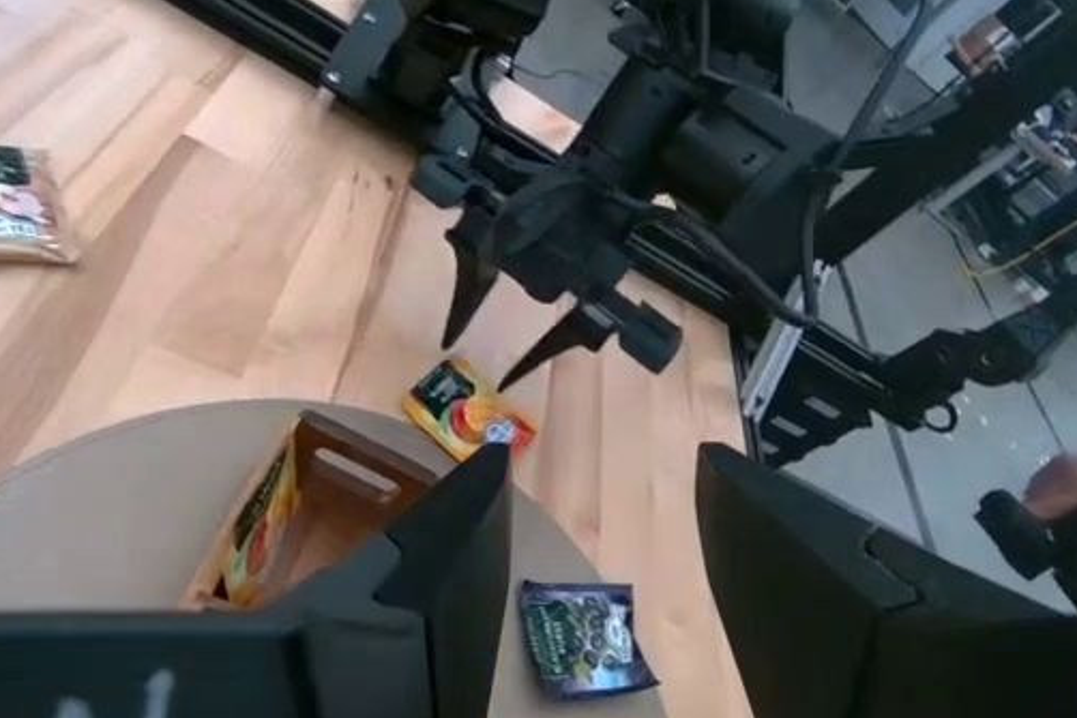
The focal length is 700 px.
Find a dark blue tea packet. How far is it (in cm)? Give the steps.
Location: (578, 616)
Endpoints: (573, 583), (601, 697)
Span in the image = √((601 − 573)² + (697 − 583)²) = 117 px
True span ≈ 6.1 cm
Distance from the camera = focal length × true span / span in the image = 700 × 6.1 / 117 = 36.5 cm
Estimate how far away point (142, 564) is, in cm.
28.5
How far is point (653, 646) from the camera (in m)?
0.411
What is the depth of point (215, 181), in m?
0.419
